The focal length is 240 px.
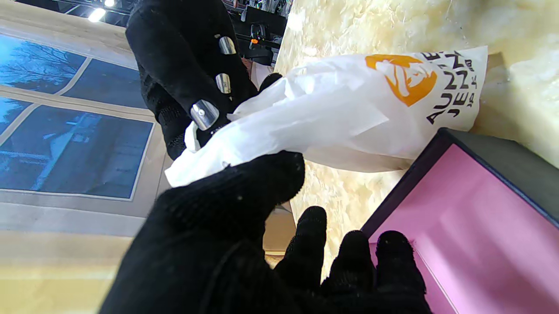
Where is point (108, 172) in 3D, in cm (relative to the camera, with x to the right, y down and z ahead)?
(-30.1, 2.0, 42.3)

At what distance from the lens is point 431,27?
247mm

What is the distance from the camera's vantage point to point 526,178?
120 mm

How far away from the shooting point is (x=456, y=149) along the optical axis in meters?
0.16

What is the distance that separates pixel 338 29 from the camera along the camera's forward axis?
0.43 metres

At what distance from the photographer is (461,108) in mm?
165

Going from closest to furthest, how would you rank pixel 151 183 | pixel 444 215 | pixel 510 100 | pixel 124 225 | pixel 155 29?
pixel 155 29 → pixel 510 100 → pixel 444 215 → pixel 124 225 → pixel 151 183

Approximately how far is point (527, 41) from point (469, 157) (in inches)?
3.73

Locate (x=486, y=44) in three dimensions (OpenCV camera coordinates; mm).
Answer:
(174, -97, 195)

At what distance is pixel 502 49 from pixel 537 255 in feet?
0.50

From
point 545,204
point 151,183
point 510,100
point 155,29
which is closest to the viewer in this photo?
point 545,204

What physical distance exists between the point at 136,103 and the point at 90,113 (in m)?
0.10

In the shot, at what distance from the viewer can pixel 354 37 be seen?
0.38m

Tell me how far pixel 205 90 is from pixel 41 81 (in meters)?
0.64

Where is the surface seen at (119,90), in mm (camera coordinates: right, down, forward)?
(-398, -176, 596)

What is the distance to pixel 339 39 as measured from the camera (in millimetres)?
426

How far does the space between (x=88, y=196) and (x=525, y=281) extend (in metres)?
0.52

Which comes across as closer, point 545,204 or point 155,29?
point 545,204

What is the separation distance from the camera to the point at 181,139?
17.6cm

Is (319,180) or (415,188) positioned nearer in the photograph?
(415,188)

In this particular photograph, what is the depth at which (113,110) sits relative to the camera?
1.786 feet

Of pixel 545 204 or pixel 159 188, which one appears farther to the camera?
pixel 159 188

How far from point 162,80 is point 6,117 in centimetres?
52.0
